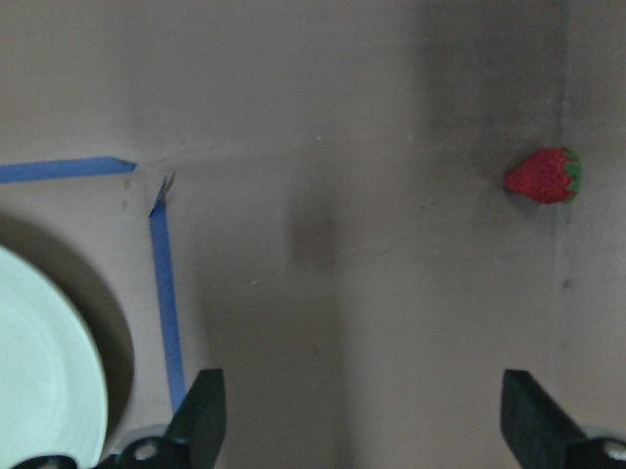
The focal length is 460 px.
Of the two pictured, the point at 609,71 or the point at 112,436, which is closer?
the point at 609,71

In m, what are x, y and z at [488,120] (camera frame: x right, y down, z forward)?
(0.090, -0.061, 0.245)

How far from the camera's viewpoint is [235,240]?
25.6cm

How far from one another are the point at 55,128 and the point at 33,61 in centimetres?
3.4

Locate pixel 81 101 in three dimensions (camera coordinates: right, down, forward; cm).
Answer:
(-12.5, -6.9, 23.7)

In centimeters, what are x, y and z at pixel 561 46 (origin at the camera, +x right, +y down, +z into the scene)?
(12.7, -10.0, 24.1)

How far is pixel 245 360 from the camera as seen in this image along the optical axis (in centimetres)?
26.9

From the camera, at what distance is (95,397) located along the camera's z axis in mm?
256

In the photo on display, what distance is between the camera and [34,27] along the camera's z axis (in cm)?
22.8

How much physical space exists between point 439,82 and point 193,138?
0.133 m

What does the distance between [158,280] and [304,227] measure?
3.43 inches

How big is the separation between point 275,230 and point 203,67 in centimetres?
9.3

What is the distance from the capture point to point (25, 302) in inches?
9.67

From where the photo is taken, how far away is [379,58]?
0.236 meters

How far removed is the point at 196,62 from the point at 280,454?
0.232 meters

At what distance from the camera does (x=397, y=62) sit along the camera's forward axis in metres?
0.236

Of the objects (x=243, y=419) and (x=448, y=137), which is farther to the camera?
(x=243, y=419)

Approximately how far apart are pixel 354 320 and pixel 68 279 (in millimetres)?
160

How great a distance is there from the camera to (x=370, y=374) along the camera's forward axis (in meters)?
0.269

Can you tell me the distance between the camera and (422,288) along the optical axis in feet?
0.856

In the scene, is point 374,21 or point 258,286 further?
point 258,286
